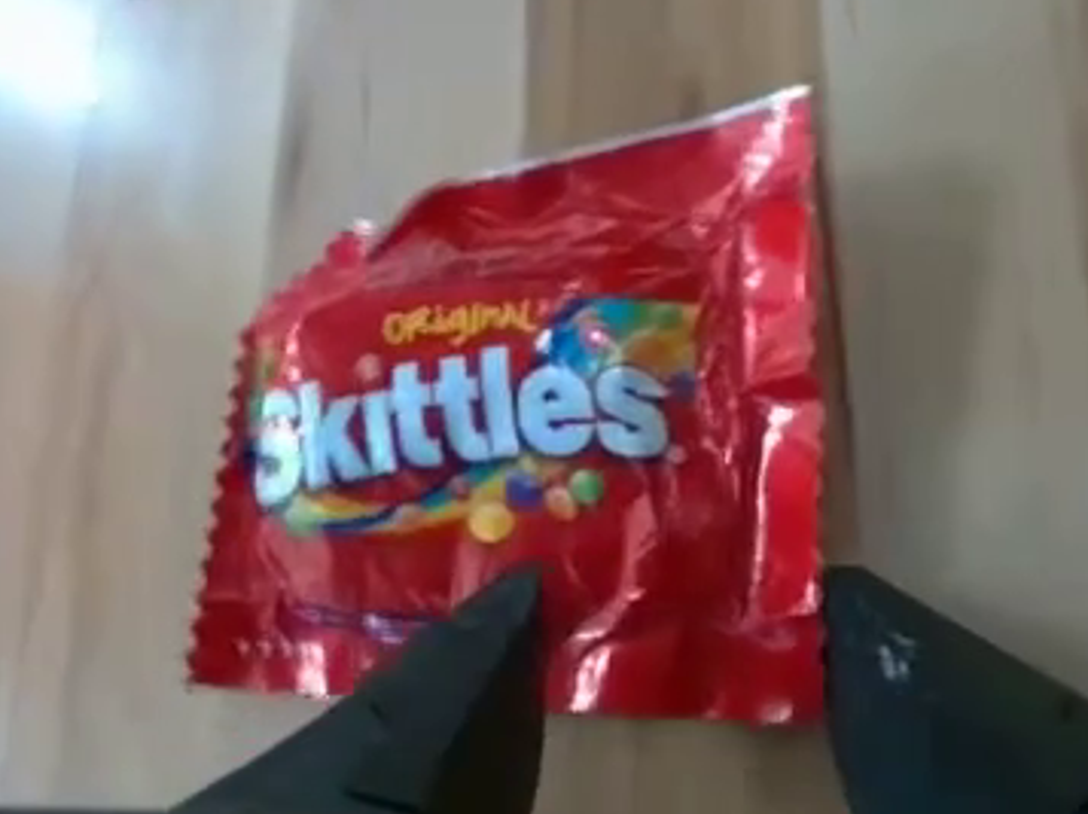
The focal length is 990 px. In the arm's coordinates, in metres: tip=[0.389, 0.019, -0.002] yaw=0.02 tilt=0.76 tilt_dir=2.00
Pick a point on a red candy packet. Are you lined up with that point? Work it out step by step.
Red candy packet: at (525, 397)
Spot straight below the gripper: (696, 620)
Error right in the picture ≈ -0.017 m
Error up in the picture ≈ 0.026 m
Picture right, in the arm's axes = (cos(yaw), sin(yaw)) = (cos(0.02), sin(0.02)) = (1.000, 0.020)
Picture up, in the arm's axes = (-sin(yaw), cos(yaw)) = (-0.020, 1.000)
Move = error right · picture right + error up · picture up = -0.017 · (1.000, 0.020) + 0.026 · (-0.020, 1.000) = (-0.018, 0.026) m
New position = tip + move = (0.389, 0.019) + (-0.018, 0.026) = (0.371, 0.045) m
Length of the move = √((-0.018)² + 0.026²) = 0.032 m
Lined up (within 0.02 m)? 0.032 ≥ 0.02, so no
